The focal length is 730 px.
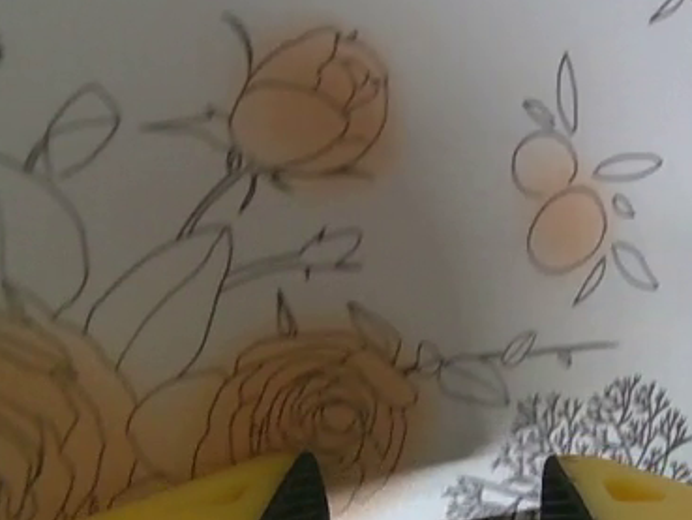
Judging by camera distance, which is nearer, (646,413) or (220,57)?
(220,57)

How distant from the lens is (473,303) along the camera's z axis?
9.7 cm

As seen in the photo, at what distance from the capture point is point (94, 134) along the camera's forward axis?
0.260 feet

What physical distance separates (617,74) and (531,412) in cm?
4.9

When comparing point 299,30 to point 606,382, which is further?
point 606,382

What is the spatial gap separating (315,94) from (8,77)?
3.2 cm

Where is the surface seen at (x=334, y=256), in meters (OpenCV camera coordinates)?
(-0.001, -0.001, 0.090)

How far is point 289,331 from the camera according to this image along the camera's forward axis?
0.09 m

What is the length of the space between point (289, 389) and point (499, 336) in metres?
0.03

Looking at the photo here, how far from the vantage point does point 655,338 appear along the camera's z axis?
0.349 feet

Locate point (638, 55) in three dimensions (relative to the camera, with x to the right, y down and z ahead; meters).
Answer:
(0.040, -0.028, 0.095)

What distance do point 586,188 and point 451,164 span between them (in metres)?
0.02

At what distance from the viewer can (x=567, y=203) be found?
0.10 m

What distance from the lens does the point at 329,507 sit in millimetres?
98

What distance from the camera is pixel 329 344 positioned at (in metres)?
0.09

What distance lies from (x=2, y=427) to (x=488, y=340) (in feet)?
0.19

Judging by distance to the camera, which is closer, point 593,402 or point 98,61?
point 98,61

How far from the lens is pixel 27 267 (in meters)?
0.08

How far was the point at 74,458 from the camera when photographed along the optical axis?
0.09 meters

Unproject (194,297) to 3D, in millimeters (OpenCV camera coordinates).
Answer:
(-17, 4, 86)
